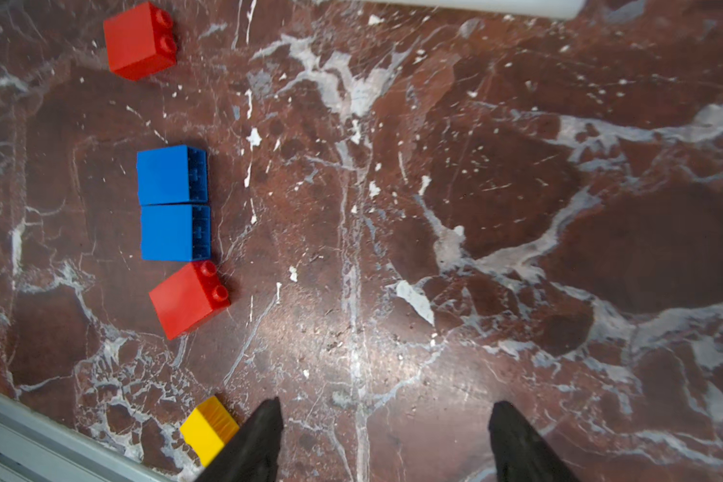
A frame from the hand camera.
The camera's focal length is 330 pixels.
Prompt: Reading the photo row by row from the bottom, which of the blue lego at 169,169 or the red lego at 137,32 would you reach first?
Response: the blue lego

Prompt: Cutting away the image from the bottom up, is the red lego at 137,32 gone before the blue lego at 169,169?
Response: no

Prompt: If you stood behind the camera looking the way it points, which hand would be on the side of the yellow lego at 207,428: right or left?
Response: left

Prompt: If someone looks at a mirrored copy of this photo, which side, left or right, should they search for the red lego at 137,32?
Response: right

